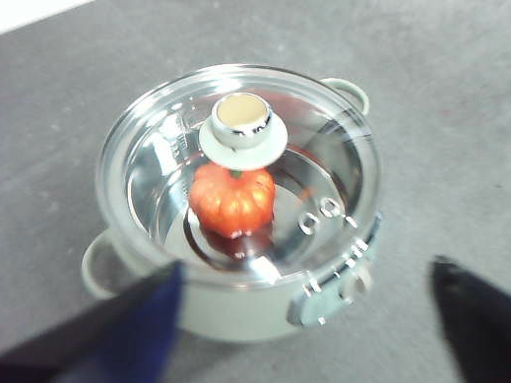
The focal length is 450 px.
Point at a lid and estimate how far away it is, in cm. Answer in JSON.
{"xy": [280, 240], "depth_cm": 47.5}
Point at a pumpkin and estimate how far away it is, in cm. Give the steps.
Location: (232, 201)
Edges: (189, 196), (273, 206)
Apparent size = sqrt((273 - 189)^2 + (206 - 196)^2) = 85 px
True size ≈ 7.8 cm
Depth = focal length * true size / apparent size = 450 * 7.8 / 85 = 41.3 cm
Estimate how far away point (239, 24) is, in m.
0.73
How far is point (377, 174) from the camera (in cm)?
39.8
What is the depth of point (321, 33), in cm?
72.6
